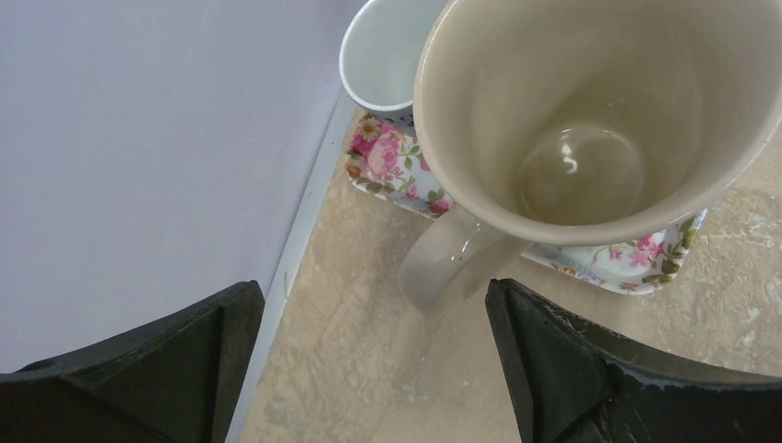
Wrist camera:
Operator: After mirroring the image left-to-right, is the floral tray @ (631,267) on the left or right side?
Robot: left
Operator: To move the floral tray @ (631,267) off the picture by the shortest route, should it be slid left or right?
Robot: right
Operator: Because of the cream mug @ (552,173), which side of the frame is the risky lane, right or left?
Robot: right
Operator: Suppose someone nudged the cream mug closer to the gripper. In the camera's view, would it shift right or left?
Robot: left
